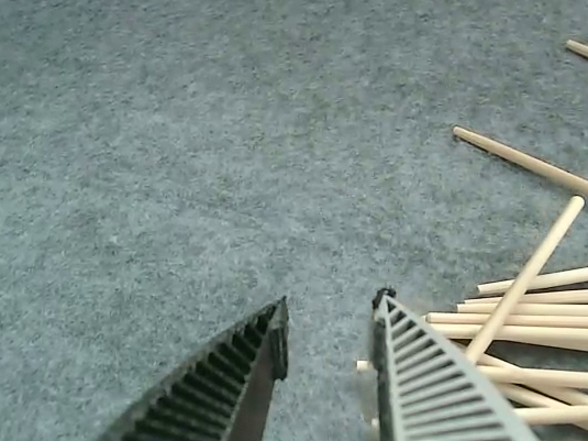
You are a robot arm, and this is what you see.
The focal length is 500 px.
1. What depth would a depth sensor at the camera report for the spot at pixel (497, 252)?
Somewhere near 0.221 meters.
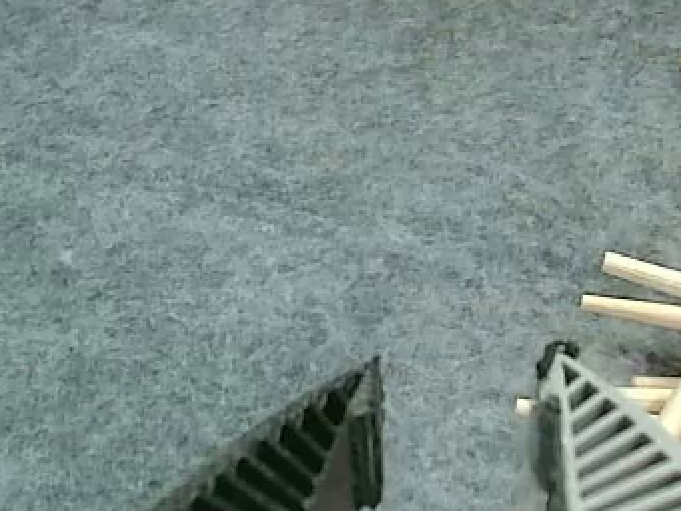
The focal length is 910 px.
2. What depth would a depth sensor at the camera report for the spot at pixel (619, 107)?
Somewhere near 0.244 meters.
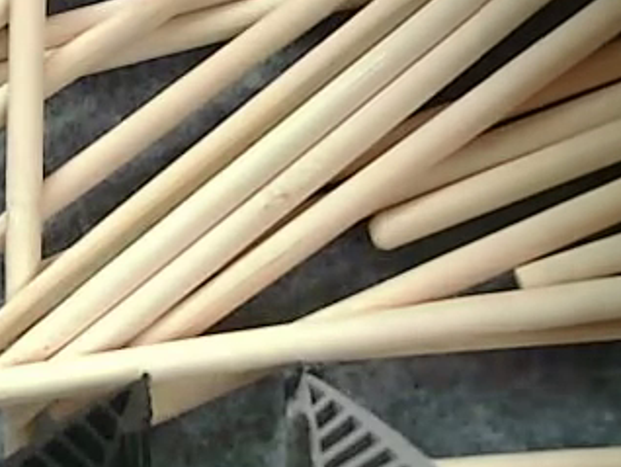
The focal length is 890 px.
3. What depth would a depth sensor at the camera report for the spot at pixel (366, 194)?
Somewhere near 0.130 meters.
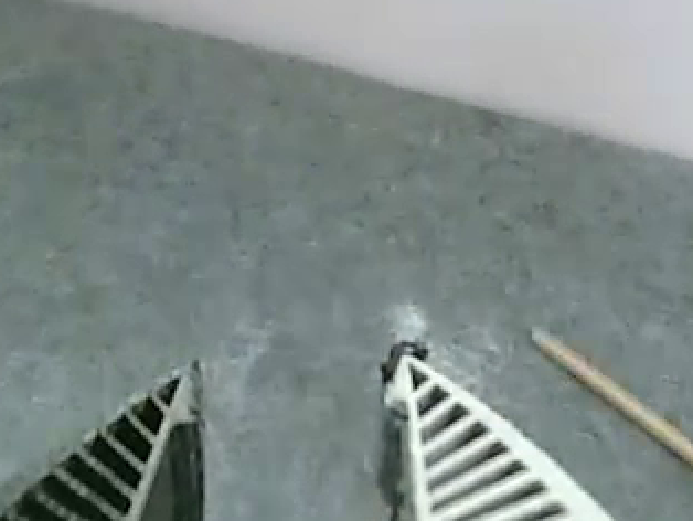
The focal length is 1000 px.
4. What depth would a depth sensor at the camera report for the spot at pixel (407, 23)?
Somewhere near 0.539 meters.
